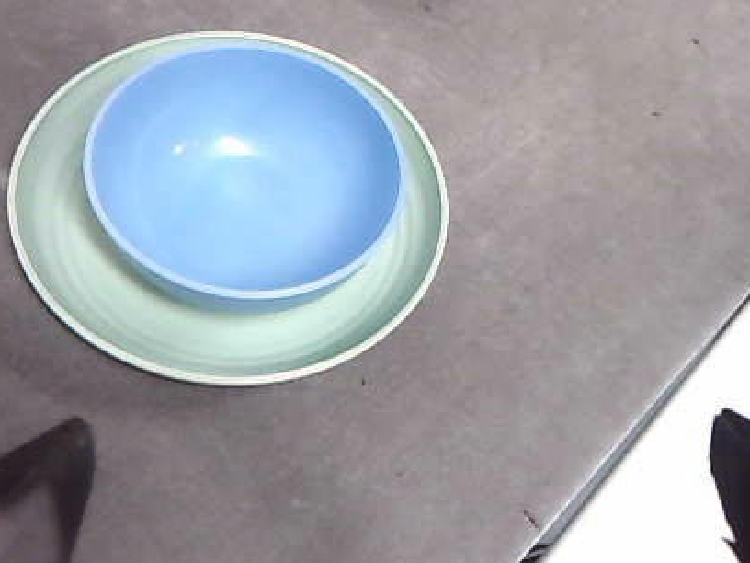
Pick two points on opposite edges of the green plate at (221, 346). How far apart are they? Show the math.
Actual span ~ 20.2 cm
Opposite edges: (8, 209), (447, 209)
Span in the image = 447 - 8 = 439 px
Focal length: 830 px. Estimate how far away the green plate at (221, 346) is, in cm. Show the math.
Distance = focal length * actual span / span in the image = 830 * 20.2 / 439 = 38.2 cm
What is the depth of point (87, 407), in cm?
35.2
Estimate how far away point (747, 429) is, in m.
0.113
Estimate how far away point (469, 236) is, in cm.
44.0
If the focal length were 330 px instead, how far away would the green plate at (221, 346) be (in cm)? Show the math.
Distance = focal length * actual span / span in the image = 330 * 20.2 / 439 = 15.2 cm
